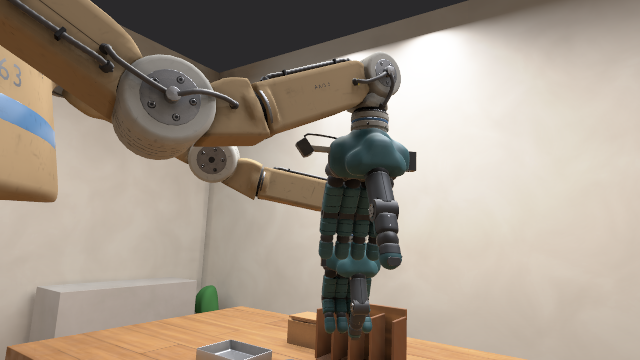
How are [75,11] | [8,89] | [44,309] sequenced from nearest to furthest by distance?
1. [75,11]
2. [8,89]
3. [44,309]

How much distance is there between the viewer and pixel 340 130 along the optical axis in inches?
106.21

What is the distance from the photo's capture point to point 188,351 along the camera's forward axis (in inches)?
47.48

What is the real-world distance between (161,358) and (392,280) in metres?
1.505

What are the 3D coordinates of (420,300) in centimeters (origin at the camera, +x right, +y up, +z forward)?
(57.9, -69.5, 222.0)

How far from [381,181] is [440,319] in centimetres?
188.3

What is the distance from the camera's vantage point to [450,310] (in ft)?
6.960

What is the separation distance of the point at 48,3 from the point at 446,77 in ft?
7.421

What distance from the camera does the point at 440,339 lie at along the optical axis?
2128 millimetres

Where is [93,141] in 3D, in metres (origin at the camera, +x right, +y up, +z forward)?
(-1.518, 0.258, 2.581)

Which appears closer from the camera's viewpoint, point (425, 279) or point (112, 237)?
point (425, 279)

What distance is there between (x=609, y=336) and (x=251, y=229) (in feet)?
7.455

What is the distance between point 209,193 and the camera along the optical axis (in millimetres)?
3363

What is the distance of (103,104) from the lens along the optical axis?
1.336ft

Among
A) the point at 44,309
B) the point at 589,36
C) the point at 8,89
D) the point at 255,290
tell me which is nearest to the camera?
the point at 8,89

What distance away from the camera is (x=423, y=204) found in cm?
229.2

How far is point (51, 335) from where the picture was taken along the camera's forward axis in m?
2.052

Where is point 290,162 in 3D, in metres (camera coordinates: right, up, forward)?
(-0.223, 0.132, 2.907)

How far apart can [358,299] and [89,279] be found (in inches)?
93.83

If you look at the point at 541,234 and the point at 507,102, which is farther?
the point at 507,102

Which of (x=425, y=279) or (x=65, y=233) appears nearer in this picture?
(x=425, y=279)

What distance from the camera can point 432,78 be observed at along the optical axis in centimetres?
237.6

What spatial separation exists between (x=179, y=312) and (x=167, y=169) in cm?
109.2
